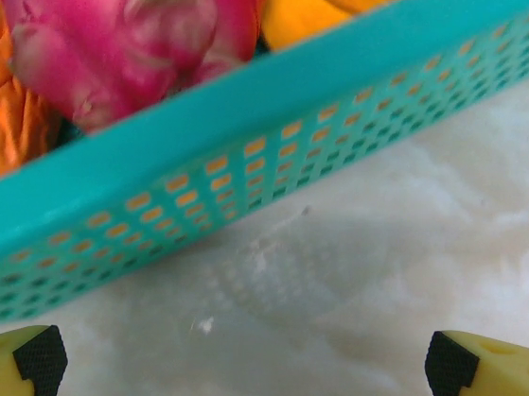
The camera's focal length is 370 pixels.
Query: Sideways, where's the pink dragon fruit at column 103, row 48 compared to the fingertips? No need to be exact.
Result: left: 4 centimeters
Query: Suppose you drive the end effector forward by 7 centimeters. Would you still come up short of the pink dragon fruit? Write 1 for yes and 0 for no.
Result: 0
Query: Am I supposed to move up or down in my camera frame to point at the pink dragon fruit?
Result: up
